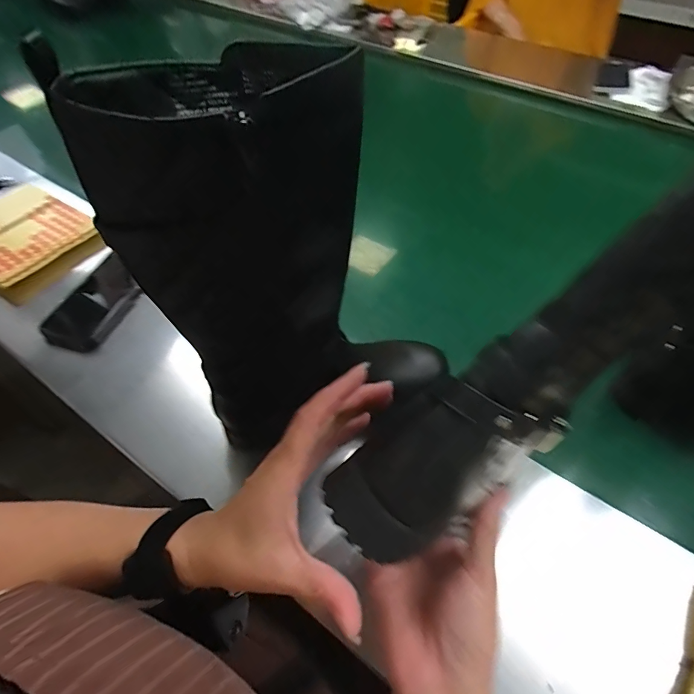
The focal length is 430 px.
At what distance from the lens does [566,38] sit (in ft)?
4.074

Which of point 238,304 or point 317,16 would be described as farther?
point 317,16

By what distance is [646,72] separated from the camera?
3.115 feet

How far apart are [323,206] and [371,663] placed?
1.112ft

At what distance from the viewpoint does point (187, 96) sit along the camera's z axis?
0.835 ft

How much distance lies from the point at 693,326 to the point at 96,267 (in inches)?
29.70

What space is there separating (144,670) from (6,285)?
56.9 cm

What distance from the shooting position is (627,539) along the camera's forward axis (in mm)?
661

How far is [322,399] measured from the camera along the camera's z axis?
0.835 feet

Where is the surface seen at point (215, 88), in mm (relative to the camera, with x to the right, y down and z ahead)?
(-77, -152, 252)

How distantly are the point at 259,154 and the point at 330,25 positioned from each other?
1334mm

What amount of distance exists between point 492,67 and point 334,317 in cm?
164.7

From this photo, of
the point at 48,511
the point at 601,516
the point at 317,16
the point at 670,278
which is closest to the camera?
the point at 670,278

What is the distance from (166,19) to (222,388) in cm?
158.0

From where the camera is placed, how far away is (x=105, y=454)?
4.303ft

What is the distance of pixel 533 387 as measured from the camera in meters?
0.223

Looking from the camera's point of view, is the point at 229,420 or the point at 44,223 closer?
the point at 229,420

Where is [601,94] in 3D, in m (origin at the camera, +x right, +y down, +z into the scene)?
(0.563, -0.558, 0.945)

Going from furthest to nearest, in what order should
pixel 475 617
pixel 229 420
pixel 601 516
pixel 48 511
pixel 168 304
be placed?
1. pixel 601 516
2. pixel 229 420
3. pixel 48 511
4. pixel 168 304
5. pixel 475 617

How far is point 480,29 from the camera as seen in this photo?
4.575 feet

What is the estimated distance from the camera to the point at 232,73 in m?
0.256

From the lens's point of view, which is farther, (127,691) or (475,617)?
(475,617)

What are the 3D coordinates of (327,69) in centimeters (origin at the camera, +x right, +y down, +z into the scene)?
(-1.0, -14.0, 21.6)
